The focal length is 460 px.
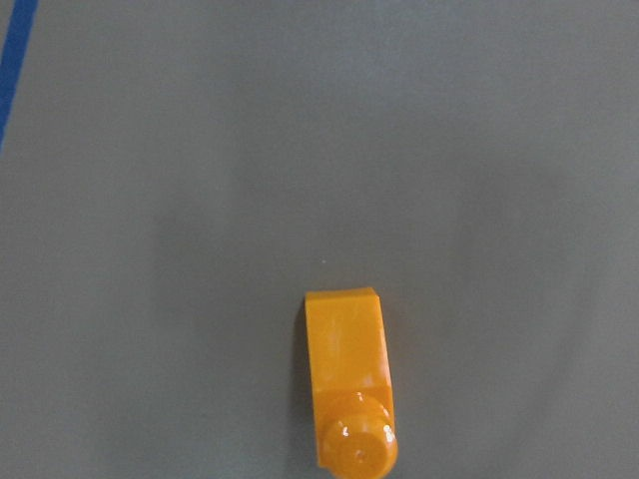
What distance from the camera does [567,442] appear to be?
21.8 cm

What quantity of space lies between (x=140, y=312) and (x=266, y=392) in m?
0.067

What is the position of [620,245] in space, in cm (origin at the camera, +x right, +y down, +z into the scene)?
(13.7, 0.4, 21.0)

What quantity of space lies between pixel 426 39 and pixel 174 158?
12.0 centimetres

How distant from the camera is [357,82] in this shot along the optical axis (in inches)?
7.83

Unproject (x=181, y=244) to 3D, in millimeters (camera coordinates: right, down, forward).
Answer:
(-61, 3, 203)

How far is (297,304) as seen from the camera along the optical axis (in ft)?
0.679

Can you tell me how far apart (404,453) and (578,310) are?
104 millimetres

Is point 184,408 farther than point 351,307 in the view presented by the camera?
Yes

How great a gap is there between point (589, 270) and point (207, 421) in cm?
18.7

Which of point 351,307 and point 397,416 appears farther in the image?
point 397,416

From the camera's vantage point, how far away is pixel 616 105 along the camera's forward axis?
204mm

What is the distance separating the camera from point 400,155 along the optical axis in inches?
7.97

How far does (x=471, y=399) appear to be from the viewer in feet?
0.703

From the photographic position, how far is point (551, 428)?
217mm

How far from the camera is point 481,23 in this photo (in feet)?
0.651

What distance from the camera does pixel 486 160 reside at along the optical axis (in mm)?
204

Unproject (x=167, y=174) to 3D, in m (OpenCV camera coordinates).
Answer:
(-0.066, -0.028, 0.200)

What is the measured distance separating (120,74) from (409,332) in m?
0.169

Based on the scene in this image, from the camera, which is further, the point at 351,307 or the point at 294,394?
the point at 294,394
